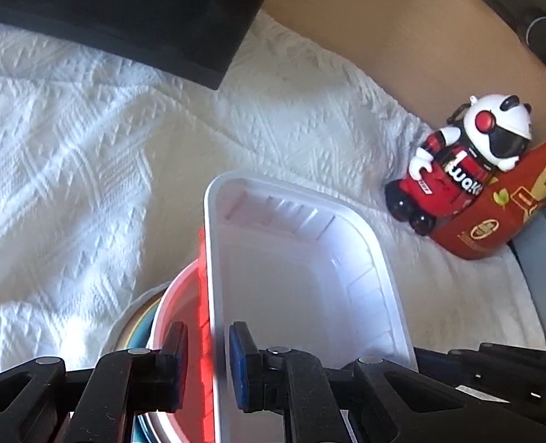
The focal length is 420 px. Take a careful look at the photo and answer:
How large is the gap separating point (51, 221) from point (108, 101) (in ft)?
0.399

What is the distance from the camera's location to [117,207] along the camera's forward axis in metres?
0.306

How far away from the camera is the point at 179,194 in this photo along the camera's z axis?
0.358 metres

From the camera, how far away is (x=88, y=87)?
0.325 metres

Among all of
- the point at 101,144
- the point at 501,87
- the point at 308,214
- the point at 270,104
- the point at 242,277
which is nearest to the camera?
the point at 242,277

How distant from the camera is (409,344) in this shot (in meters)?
0.206

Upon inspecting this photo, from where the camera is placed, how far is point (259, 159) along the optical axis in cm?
44.2

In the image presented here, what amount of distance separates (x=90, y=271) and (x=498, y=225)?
530 mm

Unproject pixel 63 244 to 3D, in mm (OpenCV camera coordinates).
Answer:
(-153, 17, 280)

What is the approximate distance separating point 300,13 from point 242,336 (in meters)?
0.448

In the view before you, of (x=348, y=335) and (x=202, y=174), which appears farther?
(x=202, y=174)

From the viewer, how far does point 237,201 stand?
0.215 metres

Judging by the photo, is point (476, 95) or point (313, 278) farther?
point (476, 95)

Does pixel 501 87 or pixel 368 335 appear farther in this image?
pixel 501 87

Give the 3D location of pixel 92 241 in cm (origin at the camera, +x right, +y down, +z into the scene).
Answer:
(-13.4, 1.5, 29.4)

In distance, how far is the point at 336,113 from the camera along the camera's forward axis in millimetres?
508

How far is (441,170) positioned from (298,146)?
0.192 m

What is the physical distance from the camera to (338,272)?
243mm

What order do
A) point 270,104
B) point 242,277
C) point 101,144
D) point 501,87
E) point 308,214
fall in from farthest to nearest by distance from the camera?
1. point 501,87
2. point 270,104
3. point 101,144
4. point 308,214
5. point 242,277

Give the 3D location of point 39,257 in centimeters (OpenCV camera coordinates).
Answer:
(-16.6, 2.5, 26.6)

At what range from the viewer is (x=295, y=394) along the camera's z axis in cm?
8.0

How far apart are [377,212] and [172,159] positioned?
0.968ft

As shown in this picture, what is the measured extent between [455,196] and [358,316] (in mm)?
350
